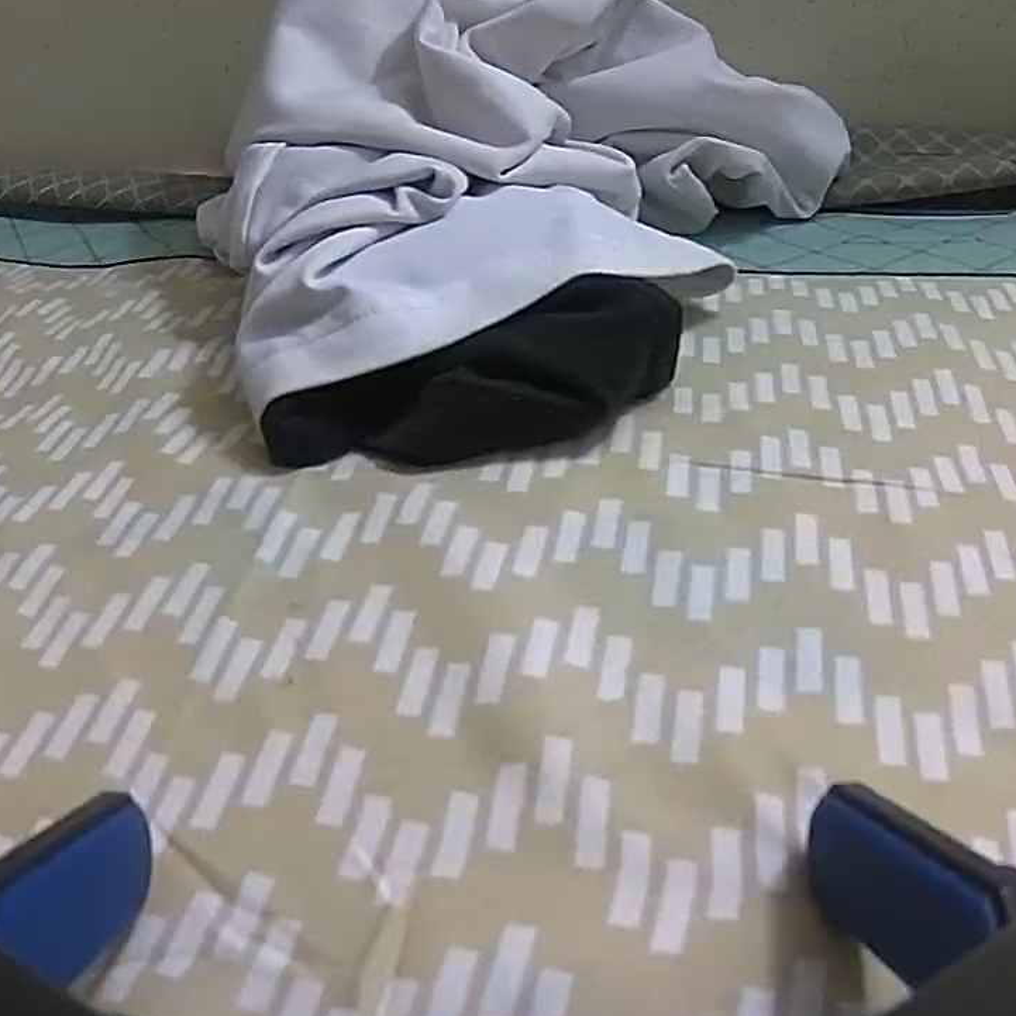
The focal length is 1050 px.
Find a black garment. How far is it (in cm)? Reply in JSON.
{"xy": [510, 395], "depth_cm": 24.0}
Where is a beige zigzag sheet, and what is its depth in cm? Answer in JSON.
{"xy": [327, 606], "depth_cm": 20.2}
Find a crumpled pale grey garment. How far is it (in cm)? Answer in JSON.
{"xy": [468, 141], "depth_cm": 31.9}
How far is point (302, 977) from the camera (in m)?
0.135
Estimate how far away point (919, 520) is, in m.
0.212
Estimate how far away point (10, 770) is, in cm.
16.8
